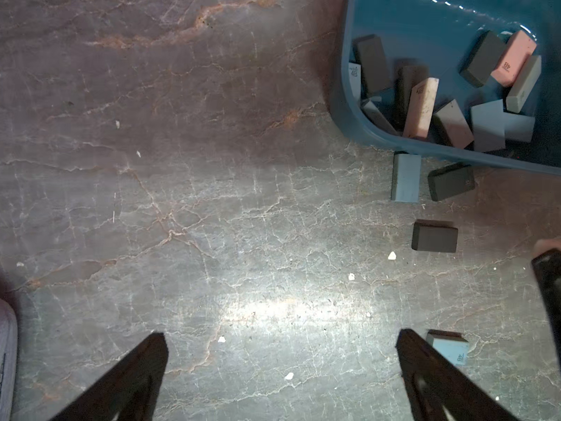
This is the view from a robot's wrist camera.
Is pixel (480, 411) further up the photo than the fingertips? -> no
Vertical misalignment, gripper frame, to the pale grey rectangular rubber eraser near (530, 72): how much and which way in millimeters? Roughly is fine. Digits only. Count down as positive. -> -96
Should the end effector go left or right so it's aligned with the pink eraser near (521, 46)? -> right
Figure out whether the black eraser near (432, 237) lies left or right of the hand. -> right
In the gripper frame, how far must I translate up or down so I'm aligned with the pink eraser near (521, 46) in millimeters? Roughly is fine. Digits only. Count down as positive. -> -118
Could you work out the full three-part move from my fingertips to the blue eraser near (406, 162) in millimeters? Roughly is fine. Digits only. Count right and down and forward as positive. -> [+124, -21, +166]
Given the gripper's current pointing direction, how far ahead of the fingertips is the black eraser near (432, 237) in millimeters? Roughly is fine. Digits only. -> 142
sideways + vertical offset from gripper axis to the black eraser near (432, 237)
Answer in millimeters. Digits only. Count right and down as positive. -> [+156, +46]
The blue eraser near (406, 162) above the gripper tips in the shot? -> yes
